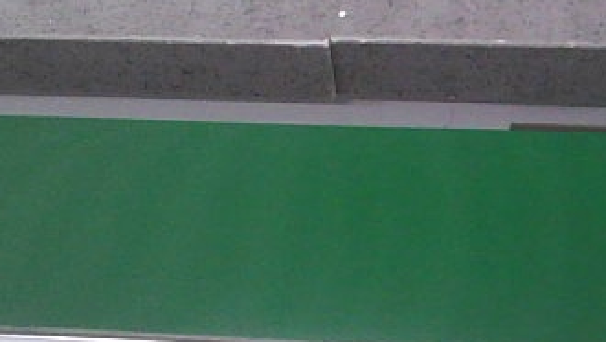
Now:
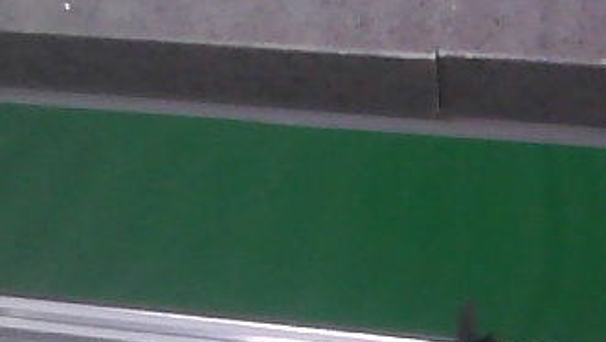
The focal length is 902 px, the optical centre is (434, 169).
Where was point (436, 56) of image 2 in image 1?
[328, 42]
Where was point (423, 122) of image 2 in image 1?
[321, 109]
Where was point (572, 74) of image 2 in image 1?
[468, 55]
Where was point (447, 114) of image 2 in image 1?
[345, 100]
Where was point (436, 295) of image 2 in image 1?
[336, 296]
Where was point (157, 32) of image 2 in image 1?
[31, 28]
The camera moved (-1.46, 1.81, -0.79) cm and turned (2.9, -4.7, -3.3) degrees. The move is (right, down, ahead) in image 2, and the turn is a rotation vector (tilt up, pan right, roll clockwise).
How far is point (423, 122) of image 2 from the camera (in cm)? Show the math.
Match in image 1: (321, 109)
Lens distortion: small
Corrected for the turn = (321, 109) rotated by (-2.9, 4.7, 3.3) degrees = (398, 151)
Parallax in y = 151 - 122 = 29 px
Pixels from centre = 151 - 169 = -18 px
Depth = (focal length · move down - pixels from centre · move ahead) / parallax = (902 · 1.81 - (-18) · (-0.79)) / 29 = (1632.62 - 14.22) / 29 = 1618.4 / 29 = 55.8 cm
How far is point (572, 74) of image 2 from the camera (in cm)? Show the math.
Match in image 1: (468, 55)
Lens distortion: small
Corrected for the turn = (468, 55) rotated by (-2.9, 4.7, 3.3) degrees = (547, 105)
Parallax in y = 105 - 74 = 31 px
Pixels from centre = 105 - 169 = -64 px
Depth = (focal length · move down - pixels from centre · move ahead) / parallax = (902 · 1.81 - (-64) · (-0.79)) / 31 = (1632.62 - 50.56) / 31 = 1582.06 / 31 = 51.0 cm
